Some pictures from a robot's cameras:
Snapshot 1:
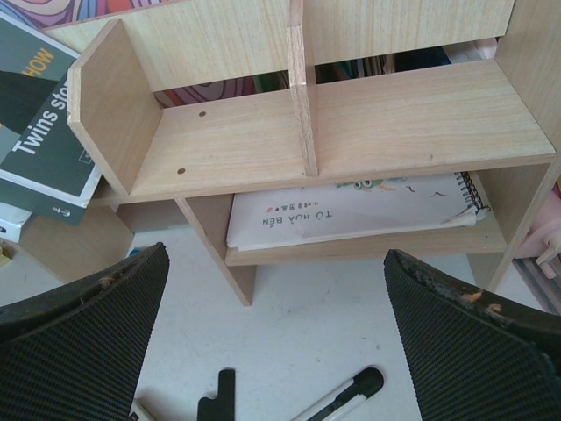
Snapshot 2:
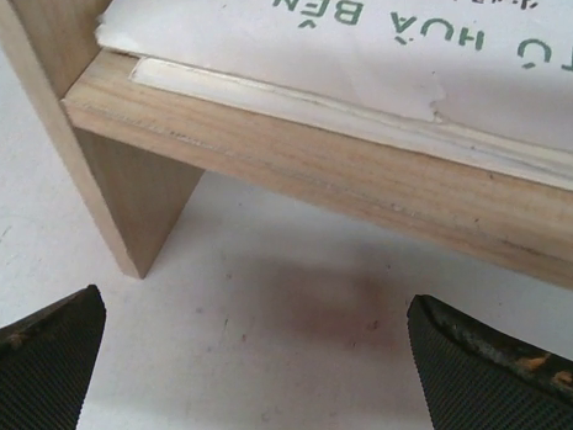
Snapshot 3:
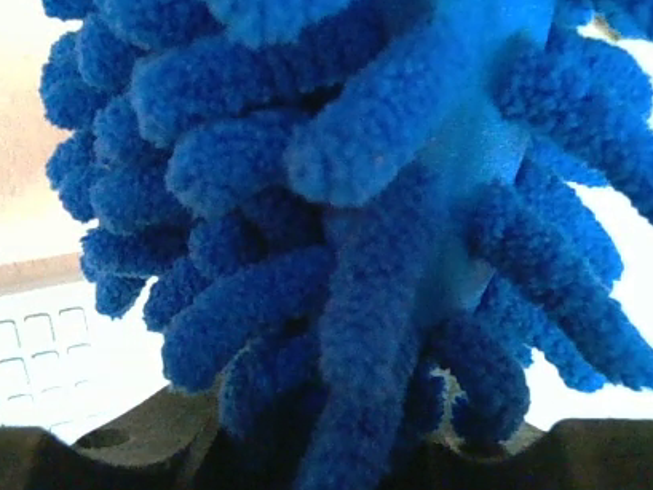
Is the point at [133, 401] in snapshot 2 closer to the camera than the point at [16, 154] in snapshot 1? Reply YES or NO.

YES.

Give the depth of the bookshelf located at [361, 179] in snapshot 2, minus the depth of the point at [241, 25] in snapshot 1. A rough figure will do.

-208 millimeters.

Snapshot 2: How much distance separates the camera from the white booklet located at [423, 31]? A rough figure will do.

About 135 millimeters.

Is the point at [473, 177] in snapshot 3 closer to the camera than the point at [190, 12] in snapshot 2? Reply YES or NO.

YES.

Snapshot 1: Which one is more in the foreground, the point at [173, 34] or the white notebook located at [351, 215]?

The point at [173, 34].

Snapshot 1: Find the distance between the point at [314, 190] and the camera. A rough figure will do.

About 435 millimeters.

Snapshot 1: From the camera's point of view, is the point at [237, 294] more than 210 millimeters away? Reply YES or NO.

YES.

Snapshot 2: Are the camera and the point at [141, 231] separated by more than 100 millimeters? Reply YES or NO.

YES.

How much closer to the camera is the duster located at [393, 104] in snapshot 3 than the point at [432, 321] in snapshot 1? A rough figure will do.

46 millimeters.

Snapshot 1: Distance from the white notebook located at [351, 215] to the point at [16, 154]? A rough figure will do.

About 326 millimeters.

